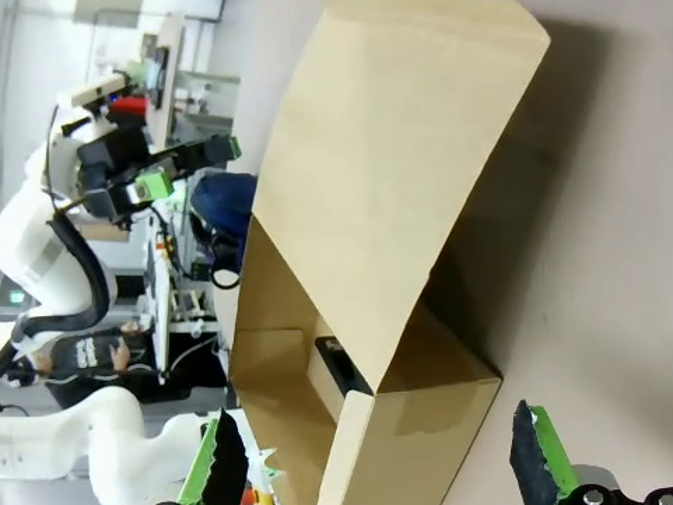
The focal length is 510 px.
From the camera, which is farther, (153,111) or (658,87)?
(153,111)

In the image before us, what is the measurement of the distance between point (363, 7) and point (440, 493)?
12.65 inches

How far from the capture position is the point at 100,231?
2.978 m

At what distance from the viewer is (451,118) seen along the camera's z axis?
0.218 m

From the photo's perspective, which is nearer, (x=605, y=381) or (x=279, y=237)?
(x=605, y=381)

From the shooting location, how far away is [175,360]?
2.609 metres

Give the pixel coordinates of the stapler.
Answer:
(335, 364)

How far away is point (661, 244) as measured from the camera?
0.622 feet

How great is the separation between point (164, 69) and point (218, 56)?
3.244 meters

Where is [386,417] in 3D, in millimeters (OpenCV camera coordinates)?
(25, 84, 249)

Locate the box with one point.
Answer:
(410, 442)

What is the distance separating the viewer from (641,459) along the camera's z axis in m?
0.189

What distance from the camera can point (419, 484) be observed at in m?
0.294

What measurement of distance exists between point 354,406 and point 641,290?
0.493 feet

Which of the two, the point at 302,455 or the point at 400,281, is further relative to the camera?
the point at 302,455

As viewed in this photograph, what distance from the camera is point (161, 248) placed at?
241.2cm

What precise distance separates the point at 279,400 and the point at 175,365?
7.679ft

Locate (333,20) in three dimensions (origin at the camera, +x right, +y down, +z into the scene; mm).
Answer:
(-4, -161, 329)

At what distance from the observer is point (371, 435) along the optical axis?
0.251m
